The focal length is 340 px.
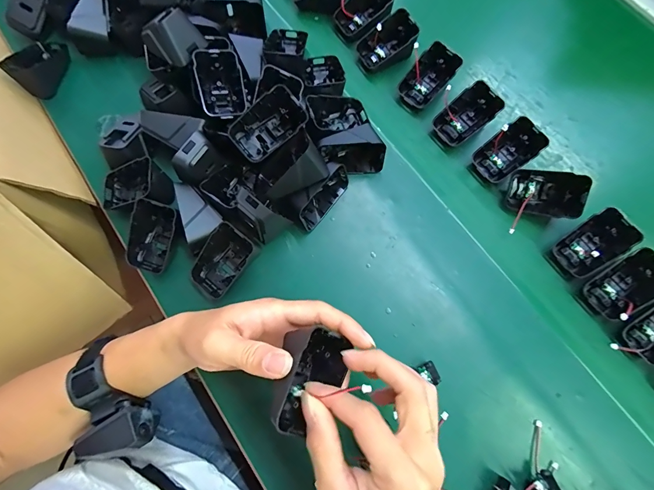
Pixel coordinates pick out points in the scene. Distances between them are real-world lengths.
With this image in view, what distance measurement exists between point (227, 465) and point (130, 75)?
48.0 cm

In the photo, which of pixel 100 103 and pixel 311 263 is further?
pixel 100 103

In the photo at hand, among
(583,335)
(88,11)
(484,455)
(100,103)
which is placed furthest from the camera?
(100,103)

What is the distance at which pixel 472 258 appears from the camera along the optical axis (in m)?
0.35

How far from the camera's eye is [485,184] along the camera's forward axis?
1.245 feet

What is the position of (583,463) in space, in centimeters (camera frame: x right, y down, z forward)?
(22.5, 19.2, 30.2)

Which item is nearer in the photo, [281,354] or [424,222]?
[281,354]

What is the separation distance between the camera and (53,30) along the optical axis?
1.393ft

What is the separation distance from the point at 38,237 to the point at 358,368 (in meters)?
0.33

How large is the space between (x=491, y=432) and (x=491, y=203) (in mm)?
227

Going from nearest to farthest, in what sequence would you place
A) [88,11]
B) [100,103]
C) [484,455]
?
1. [484,455]
2. [88,11]
3. [100,103]

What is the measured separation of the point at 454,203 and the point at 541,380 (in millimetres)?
191

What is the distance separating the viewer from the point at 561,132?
0.41m

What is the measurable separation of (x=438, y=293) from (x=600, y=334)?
0.17 meters

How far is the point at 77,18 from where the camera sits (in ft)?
1.25

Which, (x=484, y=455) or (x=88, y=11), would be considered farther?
(x=88, y=11)

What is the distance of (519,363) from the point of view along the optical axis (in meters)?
0.33

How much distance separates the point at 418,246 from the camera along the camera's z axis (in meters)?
0.35

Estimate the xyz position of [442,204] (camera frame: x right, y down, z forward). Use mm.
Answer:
(122, -43, 364)

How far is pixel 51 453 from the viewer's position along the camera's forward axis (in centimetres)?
30.4

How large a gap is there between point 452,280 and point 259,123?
246mm

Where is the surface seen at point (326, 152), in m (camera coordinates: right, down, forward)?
(0.000, -0.100, 0.370)

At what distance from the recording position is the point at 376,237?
0.36 m
